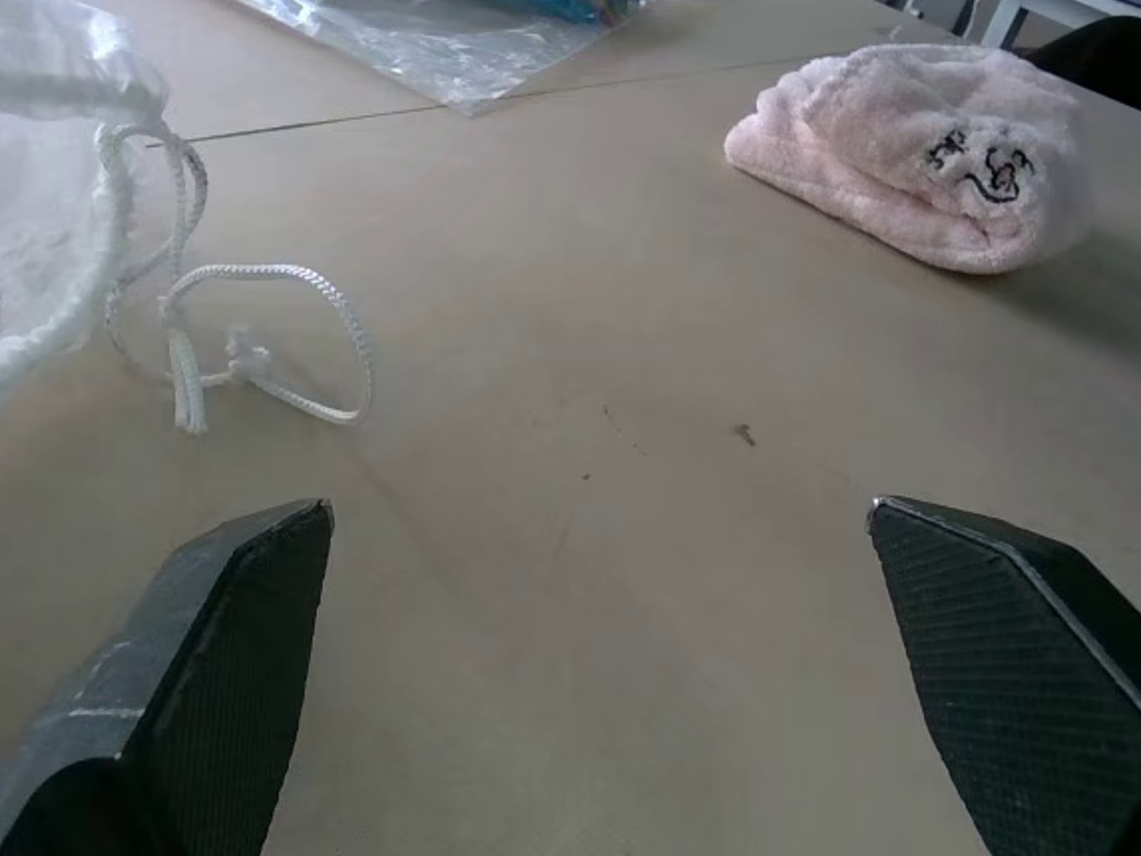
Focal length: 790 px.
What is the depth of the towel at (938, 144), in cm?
32.3
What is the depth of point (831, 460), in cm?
23.1
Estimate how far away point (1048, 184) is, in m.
0.298
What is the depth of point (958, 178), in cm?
30.8
